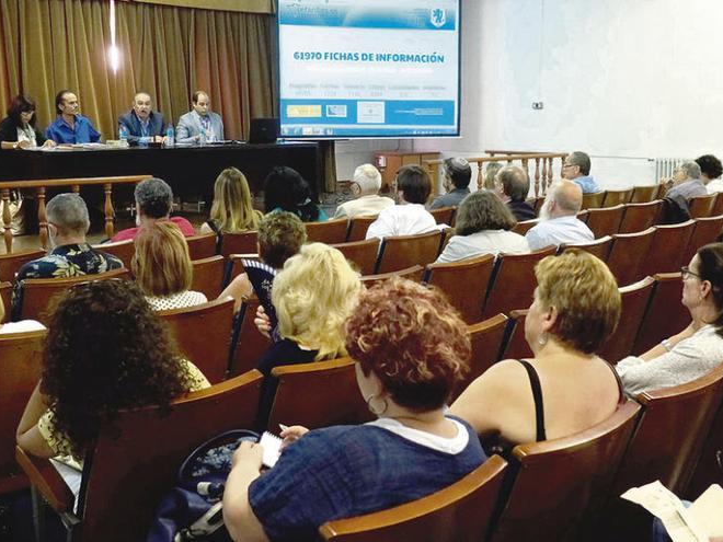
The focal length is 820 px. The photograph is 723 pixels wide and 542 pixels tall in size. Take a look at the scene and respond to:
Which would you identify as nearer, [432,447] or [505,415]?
[432,447]

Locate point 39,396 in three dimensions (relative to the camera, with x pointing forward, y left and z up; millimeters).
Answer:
(2013, 778, -305)

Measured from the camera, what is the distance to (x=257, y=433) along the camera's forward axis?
2.10 metres

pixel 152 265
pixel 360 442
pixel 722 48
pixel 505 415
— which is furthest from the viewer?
pixel 722 48

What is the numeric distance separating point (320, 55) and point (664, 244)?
6524 mm

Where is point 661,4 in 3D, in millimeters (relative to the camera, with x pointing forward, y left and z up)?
(9145, -3386, 3008)

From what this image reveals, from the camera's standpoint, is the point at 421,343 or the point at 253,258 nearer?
the point at 421,343

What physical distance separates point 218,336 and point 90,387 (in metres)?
1.03

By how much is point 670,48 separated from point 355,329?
875cm

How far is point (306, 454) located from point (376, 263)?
2819 mm

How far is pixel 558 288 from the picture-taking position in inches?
78.4

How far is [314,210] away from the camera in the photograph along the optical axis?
5330 mm

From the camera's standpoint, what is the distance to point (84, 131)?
28.4ft

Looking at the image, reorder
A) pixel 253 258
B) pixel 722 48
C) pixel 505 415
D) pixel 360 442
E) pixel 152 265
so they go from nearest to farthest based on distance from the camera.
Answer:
pixel 360 442 < pixel 505 415 < pixel 152 265 < pixel 253 258 < pixel 722 48

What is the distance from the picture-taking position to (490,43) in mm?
11358

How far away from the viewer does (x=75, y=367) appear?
1789mm

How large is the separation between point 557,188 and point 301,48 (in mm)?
6337

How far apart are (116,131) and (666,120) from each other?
6531 millimetres

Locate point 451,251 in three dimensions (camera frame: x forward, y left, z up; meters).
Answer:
(4.00, -0.44, 0.10)

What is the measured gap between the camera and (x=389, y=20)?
10369 millimetres

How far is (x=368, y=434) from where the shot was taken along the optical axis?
139 centimetres

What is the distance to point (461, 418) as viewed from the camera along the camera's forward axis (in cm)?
170

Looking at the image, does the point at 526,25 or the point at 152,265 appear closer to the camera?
the point at 152,265
